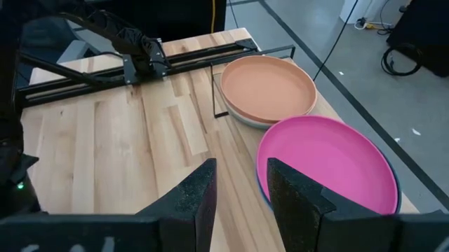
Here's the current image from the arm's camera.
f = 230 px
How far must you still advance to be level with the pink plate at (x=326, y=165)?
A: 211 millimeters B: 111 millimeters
A: 211 millimeters
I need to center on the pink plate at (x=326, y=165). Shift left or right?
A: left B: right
B: right
